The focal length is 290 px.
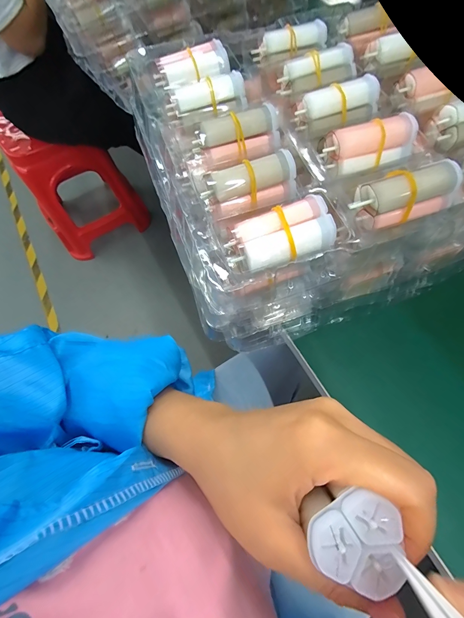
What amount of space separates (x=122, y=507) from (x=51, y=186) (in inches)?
39.48

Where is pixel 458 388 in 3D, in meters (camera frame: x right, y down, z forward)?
(0.410, 0.144, 0.525)

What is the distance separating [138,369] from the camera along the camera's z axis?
0.681ft

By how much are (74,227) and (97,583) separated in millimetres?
1078

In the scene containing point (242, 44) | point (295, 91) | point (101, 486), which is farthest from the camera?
point (242, 44)

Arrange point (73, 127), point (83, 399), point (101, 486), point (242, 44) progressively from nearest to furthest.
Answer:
point (101, 486), point (83, 399), point (242, 44), point (73, 127)

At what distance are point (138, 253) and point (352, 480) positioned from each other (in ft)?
3.89

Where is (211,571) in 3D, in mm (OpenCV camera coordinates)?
(-11, 148, 164)

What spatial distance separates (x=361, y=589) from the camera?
10.6 cm

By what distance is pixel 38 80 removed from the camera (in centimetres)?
65.5

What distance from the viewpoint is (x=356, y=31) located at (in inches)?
11.58

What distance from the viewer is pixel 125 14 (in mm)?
433

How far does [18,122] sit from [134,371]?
0.87 m

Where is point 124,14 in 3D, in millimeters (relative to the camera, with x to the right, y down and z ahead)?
(-160, -439, 431)

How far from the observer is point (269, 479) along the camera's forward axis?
0.415 ft

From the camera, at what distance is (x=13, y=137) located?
77.8 centimetres

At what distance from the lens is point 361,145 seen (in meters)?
0.22

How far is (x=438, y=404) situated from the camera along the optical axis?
0.54 metres

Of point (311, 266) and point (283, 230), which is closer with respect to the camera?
point (283, 230)

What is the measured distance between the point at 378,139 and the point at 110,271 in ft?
3.80

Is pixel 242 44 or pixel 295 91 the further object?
pixel 242 44

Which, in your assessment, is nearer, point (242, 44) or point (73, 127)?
point (242, 44)

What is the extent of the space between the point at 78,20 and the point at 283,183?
0.46m
